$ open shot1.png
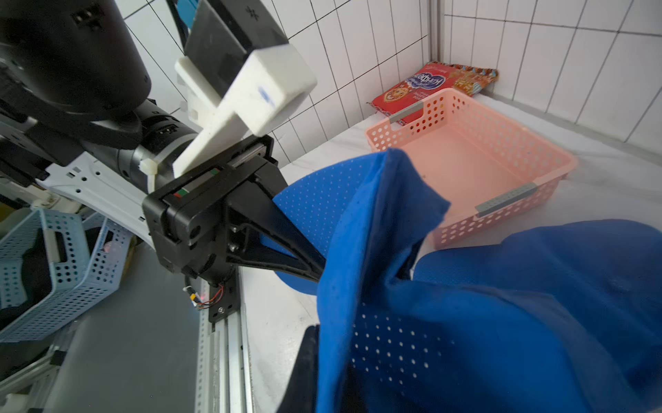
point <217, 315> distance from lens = 47.6 cm.
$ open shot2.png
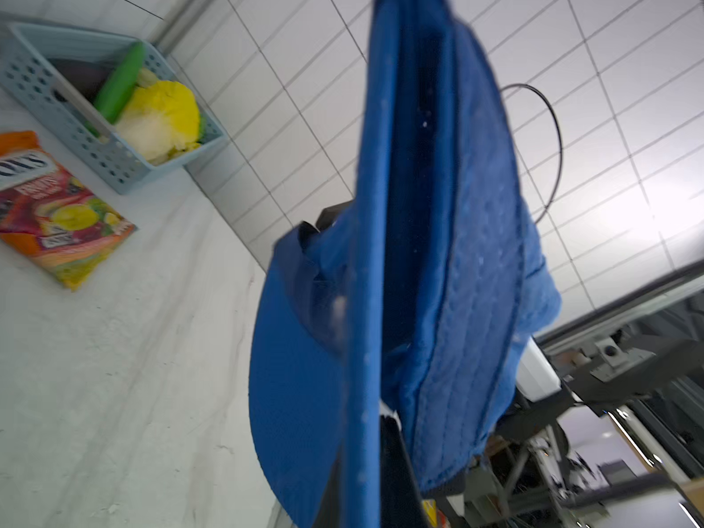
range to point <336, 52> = 60.9 cm.
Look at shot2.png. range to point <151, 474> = 34.3 cm.
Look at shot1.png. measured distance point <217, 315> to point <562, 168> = 61.6 cm.
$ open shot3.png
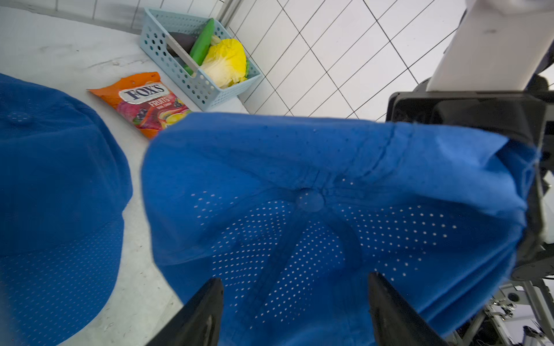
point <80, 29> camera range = 35.5 cm.
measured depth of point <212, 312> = 8.1 cm.
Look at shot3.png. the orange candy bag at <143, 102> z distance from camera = 34.8 cm.
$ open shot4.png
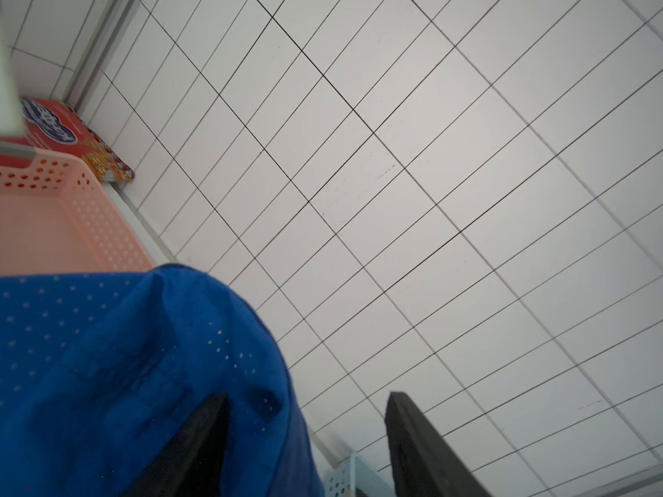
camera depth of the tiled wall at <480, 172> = 46.0 cm.
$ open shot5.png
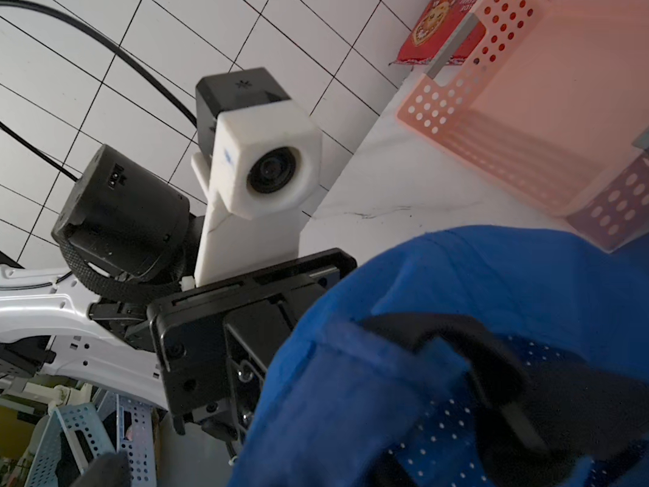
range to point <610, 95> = 46.1 cm.
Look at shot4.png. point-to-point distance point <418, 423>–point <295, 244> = 48.0 cm.
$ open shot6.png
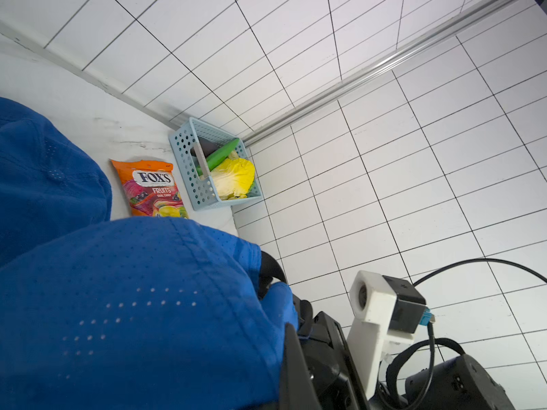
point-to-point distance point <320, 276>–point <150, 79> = 65.4 cm.
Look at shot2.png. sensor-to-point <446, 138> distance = 6.8 cm.
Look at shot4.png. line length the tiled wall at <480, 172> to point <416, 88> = 16.2 cm.
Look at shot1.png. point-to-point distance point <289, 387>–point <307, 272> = 8.2 cm.
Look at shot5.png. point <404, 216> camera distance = 61.2 cm.
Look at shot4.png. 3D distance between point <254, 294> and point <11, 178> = 41.6 cm.
